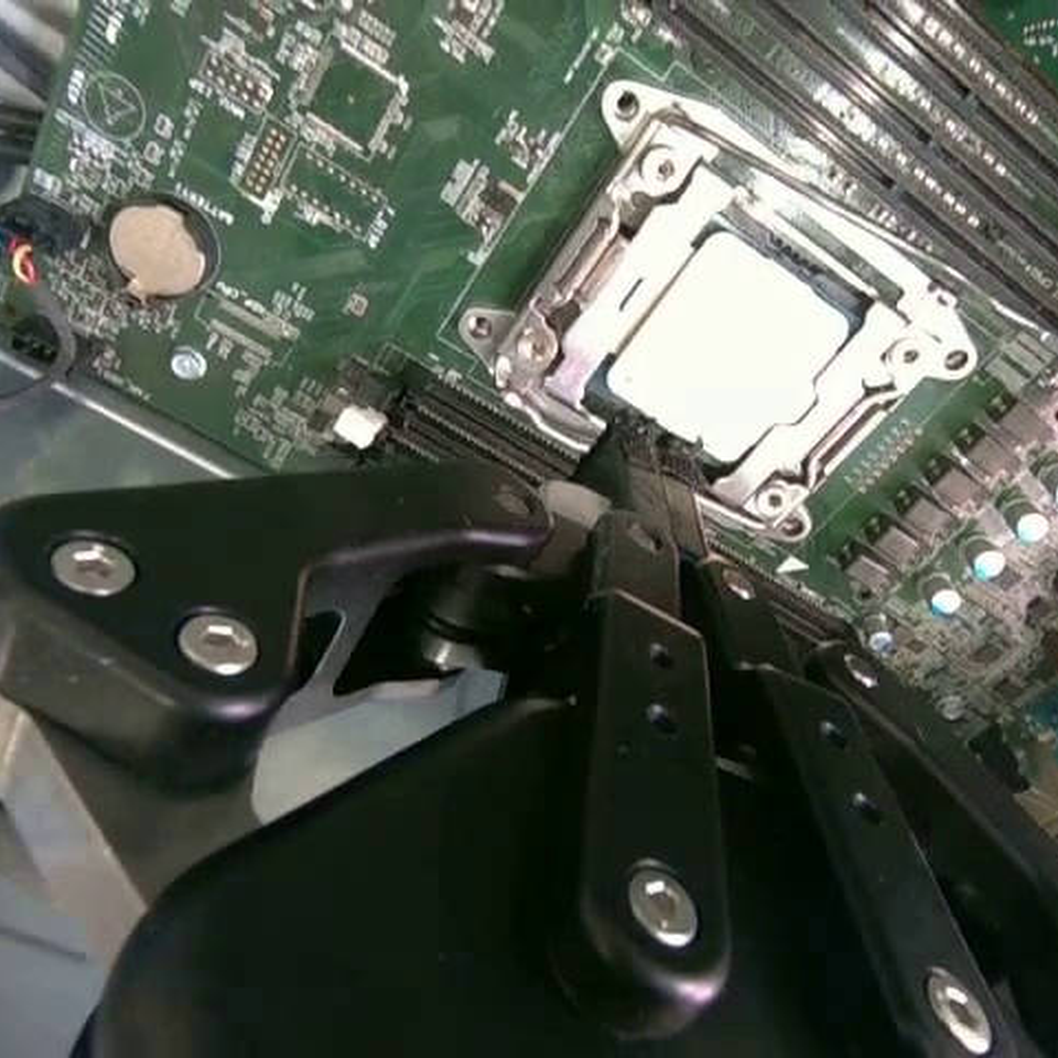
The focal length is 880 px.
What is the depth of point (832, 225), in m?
0.182
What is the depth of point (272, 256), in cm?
19.0
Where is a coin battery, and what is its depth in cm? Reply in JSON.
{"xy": [157, 250], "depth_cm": 18.4}
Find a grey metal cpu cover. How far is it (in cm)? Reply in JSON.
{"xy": [880, 366], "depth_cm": 19.9}
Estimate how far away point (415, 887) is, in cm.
6.3
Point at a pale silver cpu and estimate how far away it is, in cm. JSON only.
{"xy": [724, 333], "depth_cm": 18.9}
